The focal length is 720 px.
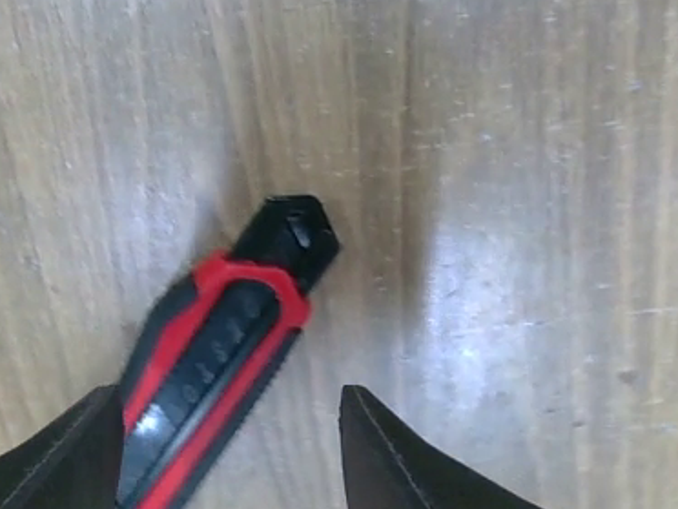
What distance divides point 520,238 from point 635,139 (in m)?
0.031

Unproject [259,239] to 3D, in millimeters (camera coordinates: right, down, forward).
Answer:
(-18, -3, 163)

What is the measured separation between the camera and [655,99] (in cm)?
15.9

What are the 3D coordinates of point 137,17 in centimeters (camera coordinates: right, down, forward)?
(-4.4, -5.1, 15.5)

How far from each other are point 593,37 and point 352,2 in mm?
50

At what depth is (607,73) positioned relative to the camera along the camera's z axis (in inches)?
6.21

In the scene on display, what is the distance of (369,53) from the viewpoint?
0.514 feet

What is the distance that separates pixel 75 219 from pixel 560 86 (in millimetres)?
113

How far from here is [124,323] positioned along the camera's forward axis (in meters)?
0.177

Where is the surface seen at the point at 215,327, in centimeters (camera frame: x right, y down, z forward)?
(-2.8, 1.7, 16.0)

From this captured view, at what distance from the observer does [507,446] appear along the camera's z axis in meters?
0.186

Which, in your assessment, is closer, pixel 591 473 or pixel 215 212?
pixel 215 212

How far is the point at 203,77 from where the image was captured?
0.159 meters

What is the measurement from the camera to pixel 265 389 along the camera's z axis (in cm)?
17.2

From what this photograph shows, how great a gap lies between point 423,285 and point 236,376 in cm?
4.9

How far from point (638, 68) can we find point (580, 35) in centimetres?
1.4

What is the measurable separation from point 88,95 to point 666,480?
171 millimetres

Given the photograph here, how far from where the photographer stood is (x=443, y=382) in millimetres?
181

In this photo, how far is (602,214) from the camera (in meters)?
0.167

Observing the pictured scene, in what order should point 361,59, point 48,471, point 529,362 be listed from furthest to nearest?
point 529,362 → point 361,59 → point 48,471

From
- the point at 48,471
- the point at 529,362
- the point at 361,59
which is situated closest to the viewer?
the point at 48,471

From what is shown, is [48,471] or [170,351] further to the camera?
[170,351]

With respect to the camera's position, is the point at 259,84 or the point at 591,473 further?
the point at 591,473
